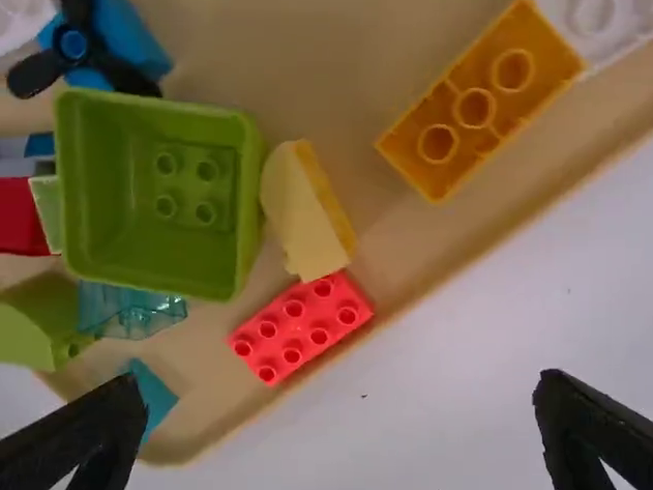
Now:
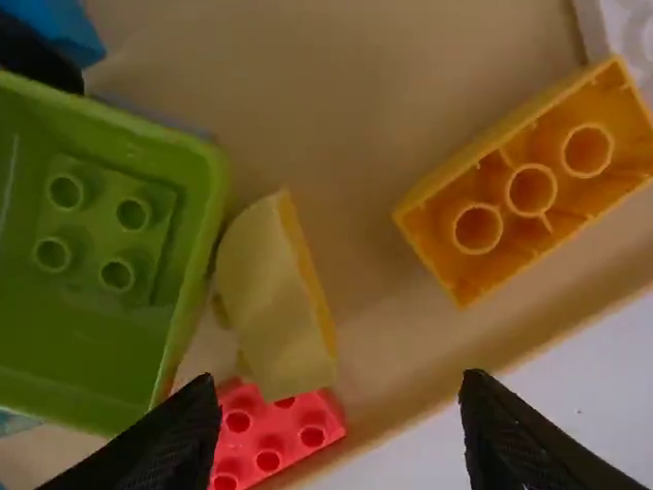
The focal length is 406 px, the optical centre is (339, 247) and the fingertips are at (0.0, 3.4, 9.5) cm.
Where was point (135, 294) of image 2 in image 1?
[218, 224]
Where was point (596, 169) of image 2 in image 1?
[523, 84]
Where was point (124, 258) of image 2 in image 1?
[207, 201]
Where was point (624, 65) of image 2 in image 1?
out of view
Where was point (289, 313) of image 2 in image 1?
[312, 222]
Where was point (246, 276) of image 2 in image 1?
[280, 199]
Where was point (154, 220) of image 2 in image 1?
[222, 172]
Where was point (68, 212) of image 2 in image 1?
[169, 177]
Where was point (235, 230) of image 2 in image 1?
[267, 168]
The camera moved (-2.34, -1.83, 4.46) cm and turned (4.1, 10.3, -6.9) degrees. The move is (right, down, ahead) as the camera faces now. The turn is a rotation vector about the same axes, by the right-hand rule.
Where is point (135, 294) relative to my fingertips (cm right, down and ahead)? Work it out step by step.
In image 1: (218, 224)
Lens distortion: small
Corrected for the turn = (218, 224) rotated by (-4.1, -10.3, 6.9) degrees = (136, 232)
Shift in y = 232 - 294 = -62 px
Pixels from centre = 232 - 247 = -15 px
Depth = (focal length · move down - pixels from centre · move ahead) / shift = (406 · (-1.83) - (-15) · 4.46) / (-62) = (-742.98 - (-66.9)) / (-62) = -676.08 / (-62) = 10.9 cm
Right of the camera = (x - centre x) · depth / focal length = (135 - 339) · 10.9 / 406 = -5.5 cm
Down from the camera = (y - centre y) · depth / focal length = (294 - 247) · 10.9 / 406 = 1.3 cm
From the fingertips = (right, down, depth) - fingertips = (-5.5, 1.3, 10.9) - (0.0, 3.4, 9.5) = (-5.5, -2.1, 1.4) cm
Would the fingertips close on that exact spot? no
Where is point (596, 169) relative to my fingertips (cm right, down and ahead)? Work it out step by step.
In image 1: (523, 84)
Lens distortion: small
Corrected for the turn = (523, 84) rotated by (-4.1, -10.3, 6.9) degrees = (452, 143)
Shift in x = 452 - 596 = -144 px
Pixels from centre = 452 - 339 = 113 px
Depth = (focal length · move right - pixels from centre · move ahead) / shift = (406 · (-2.34) - 113 · 4.46) / (-144) = (-950.04 - 503.98) / (-144) = -1454.02 / (-144) = 10.1 cm
Right of the camera = (x - centre x) · depth / focal length = (596 - 339) · 10.1 / 406 = 6.4 cm
Down from the camera = (y - centre y) · depth / focal length = (169 - 247) · 10.1 / 406 = -1.9 cm
From the fingertips = (right, down, depth) - fingertips = (6.4, -1.9, 10.1) - (0.0, 3.4, 9.5) = (6.4, -5.3, 0.6) cm
Would the fingertips close on that exact spot? no
